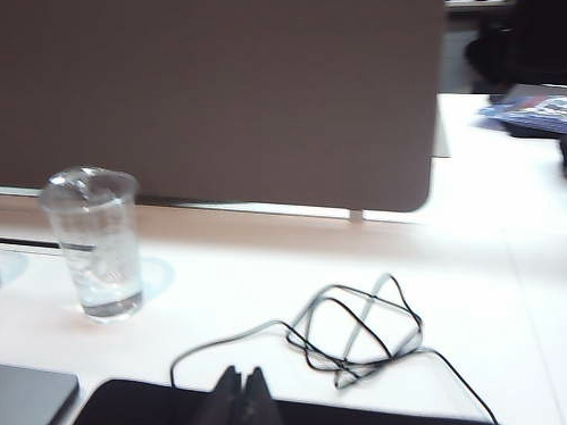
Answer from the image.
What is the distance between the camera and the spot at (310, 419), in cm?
44.4 centimeters

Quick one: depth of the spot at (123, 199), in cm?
52.0 centimeters

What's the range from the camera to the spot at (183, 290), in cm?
62.0 centimeters

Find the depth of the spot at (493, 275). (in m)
0.621 meters

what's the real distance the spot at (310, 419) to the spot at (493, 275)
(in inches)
12.0 inches

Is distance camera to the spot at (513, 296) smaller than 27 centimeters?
No

